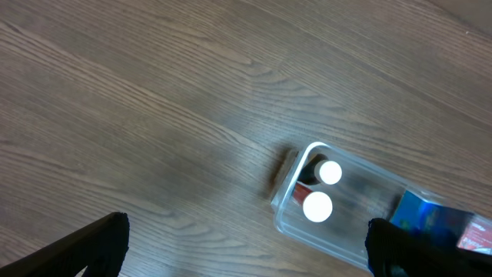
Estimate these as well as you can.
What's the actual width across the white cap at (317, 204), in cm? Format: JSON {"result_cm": 3.4}
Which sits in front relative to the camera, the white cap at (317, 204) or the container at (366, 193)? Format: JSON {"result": "white cap"}
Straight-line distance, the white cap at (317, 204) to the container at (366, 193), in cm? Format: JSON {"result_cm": 20.5}
